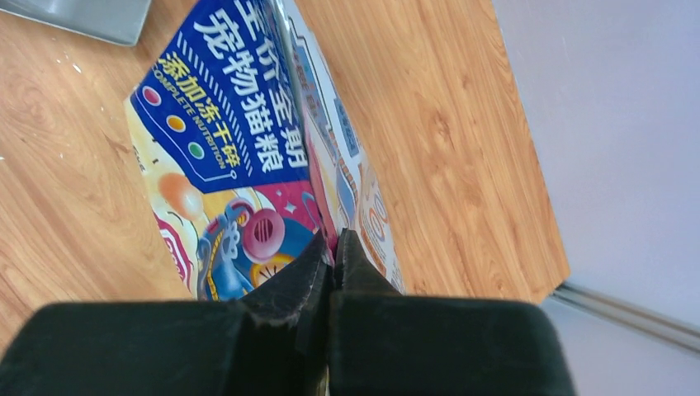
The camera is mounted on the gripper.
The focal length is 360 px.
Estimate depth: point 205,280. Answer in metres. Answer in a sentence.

In this image, the depth of point 205,280 is roughly 0.246 m.

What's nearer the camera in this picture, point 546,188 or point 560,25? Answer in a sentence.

For point 546,188 versus point 560,25, closer to the camera is point 560,25.

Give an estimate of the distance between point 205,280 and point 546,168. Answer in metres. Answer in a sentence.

Point 546,168 lies at a distance from point 205,280 of about 0.531 m.

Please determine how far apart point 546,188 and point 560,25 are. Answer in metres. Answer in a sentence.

Point 560,25 lies at a distance from point 546,188 of about 0.255 m.

